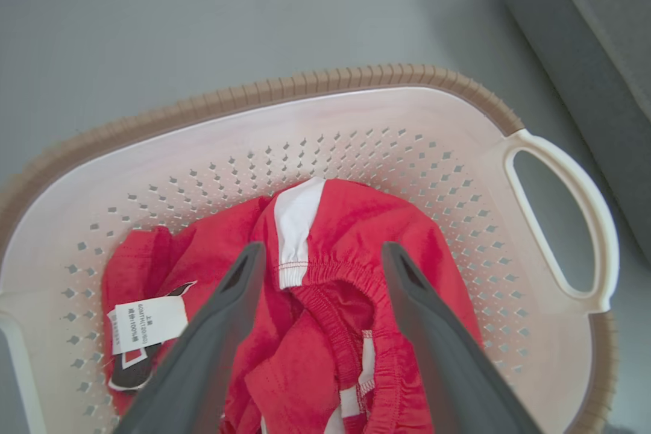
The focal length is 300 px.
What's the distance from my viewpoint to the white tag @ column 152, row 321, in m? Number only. 0.164
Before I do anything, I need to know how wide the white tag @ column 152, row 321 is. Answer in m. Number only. 0.025
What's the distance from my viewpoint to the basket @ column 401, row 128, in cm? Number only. 21.1
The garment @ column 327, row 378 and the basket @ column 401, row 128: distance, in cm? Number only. 18.3
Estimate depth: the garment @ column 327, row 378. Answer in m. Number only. 0.199
